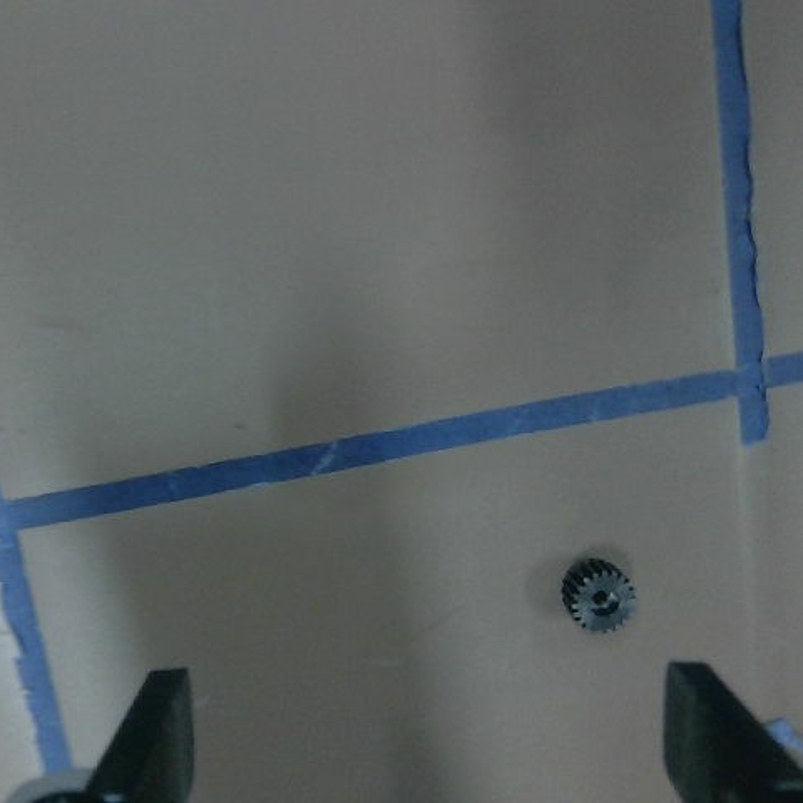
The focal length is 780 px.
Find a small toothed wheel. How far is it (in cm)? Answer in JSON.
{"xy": [598, 593], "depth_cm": 25.5}
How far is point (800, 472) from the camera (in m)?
0.256
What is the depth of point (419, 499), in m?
0.249
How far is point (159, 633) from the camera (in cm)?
25.1
